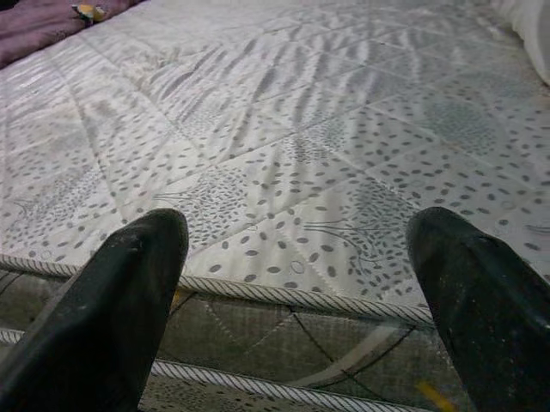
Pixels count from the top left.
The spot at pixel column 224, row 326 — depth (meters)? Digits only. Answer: 0.229
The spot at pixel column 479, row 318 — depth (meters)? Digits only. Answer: 0.068
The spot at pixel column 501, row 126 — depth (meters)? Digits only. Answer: 0.347
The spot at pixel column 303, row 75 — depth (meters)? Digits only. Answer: 0.495
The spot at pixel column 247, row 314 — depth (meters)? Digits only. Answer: 0.224
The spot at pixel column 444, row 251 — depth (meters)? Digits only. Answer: 0.080
